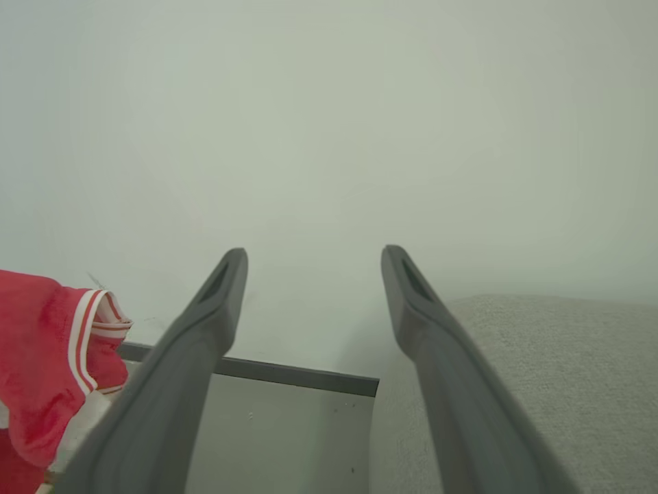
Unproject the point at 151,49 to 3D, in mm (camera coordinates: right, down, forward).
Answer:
(-187, -209, 341)

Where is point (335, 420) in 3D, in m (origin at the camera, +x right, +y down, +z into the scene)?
(0.010, 0.286, 0.565)

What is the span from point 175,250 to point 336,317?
0.836 feet

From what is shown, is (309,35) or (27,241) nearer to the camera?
(309,35)

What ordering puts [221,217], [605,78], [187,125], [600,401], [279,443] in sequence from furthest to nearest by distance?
1. [279,443]
2. [221,217]
3. [187,125]
4. [605,78]
5. [600,401]

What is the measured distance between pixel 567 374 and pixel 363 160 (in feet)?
0.852

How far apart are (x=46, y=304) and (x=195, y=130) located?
0.237 m

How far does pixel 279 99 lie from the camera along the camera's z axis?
358mm

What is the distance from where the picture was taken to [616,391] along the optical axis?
0.225m

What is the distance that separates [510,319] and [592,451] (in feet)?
0.381

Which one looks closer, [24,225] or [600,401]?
[600,401]

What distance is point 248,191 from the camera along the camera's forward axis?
418 millimetres

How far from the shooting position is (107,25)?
1.088 ft

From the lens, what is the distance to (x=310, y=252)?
1.496 feet

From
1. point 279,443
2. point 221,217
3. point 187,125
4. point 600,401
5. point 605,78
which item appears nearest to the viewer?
point 600,401

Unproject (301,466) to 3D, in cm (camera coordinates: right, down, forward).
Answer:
(-4.1, 32.2, 49.9)

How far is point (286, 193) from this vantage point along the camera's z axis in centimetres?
41.5

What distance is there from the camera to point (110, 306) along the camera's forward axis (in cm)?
28.4

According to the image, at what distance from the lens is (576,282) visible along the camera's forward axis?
0.436 meters

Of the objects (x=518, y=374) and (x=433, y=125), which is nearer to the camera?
(x=518, y=374)

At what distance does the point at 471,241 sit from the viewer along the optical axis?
422mm

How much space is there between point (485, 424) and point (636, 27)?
1.294ft

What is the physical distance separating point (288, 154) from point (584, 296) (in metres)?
0.398
